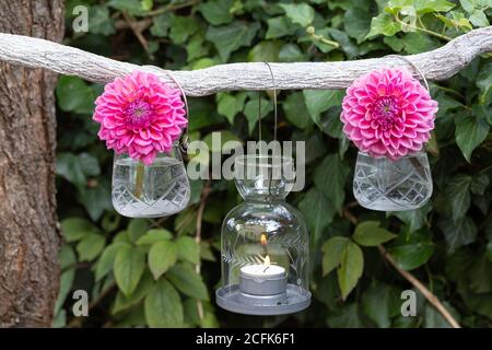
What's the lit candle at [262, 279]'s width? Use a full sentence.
The breadth of the lit candle at [262, 279] is about 3.9 cm.
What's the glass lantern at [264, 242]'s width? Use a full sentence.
The breadth of the glass lantern at [264, 242] is about 7.4 cm.
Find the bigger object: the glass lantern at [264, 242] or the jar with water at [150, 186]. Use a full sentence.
Comparing the glass lantern at [264, 242] with the jar with water at [150, 186] by longest dimension, the larger is the glass lantern.
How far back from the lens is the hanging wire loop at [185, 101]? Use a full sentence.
The hanging wire loop at [185, 101] has a depth from the camera of 92.8 cm.
